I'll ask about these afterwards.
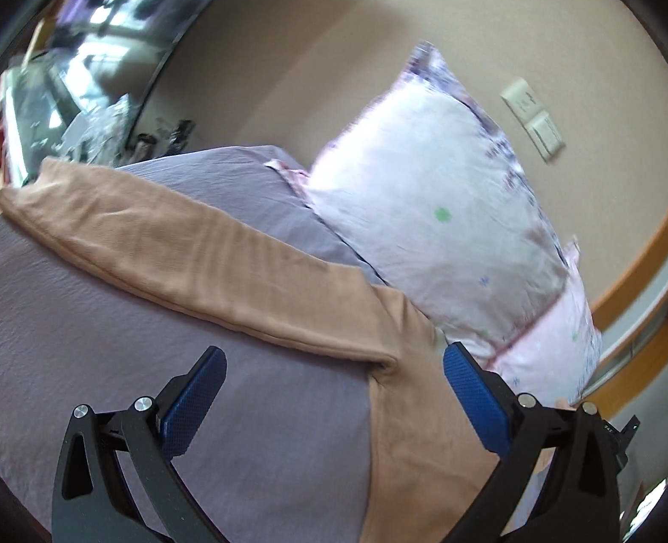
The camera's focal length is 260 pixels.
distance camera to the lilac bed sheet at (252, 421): 13.8 centimetres
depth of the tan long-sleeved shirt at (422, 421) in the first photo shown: 24.6 centimetres
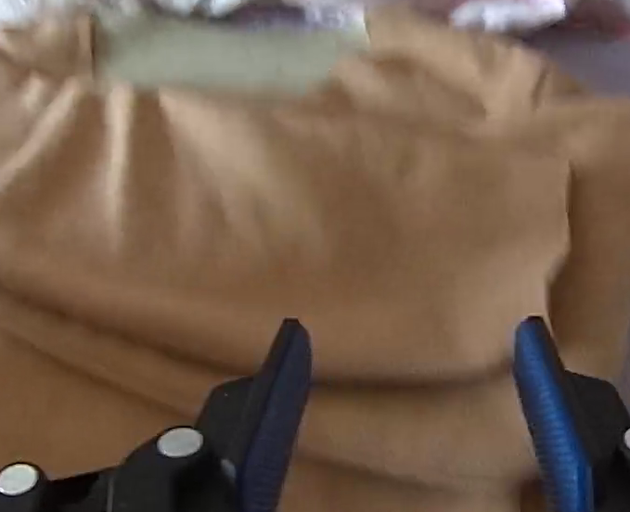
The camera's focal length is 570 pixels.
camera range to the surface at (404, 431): 19.0 centimetres
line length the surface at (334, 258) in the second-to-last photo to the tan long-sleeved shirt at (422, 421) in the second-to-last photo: 22.3 centimetres
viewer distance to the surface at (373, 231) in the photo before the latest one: 35.6 centimetres
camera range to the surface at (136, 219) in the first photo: 14.2 centimetres
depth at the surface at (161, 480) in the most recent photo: 7.4 centimetres
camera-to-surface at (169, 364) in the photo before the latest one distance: 12.0 centimetres
